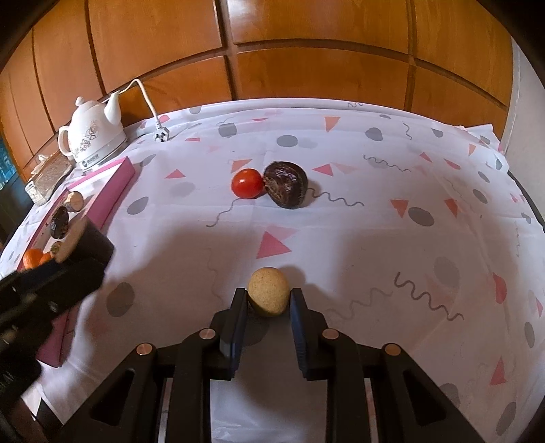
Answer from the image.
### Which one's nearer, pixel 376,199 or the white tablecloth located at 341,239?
the white tablecloth located at 341,239

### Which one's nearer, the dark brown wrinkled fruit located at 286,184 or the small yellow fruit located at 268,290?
the small yellow fruit

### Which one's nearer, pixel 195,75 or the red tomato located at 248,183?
the red tomato located at 248,183

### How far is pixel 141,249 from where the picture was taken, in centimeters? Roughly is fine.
17 cm

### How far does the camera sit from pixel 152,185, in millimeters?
232 mm

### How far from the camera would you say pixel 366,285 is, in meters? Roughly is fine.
0.13 m

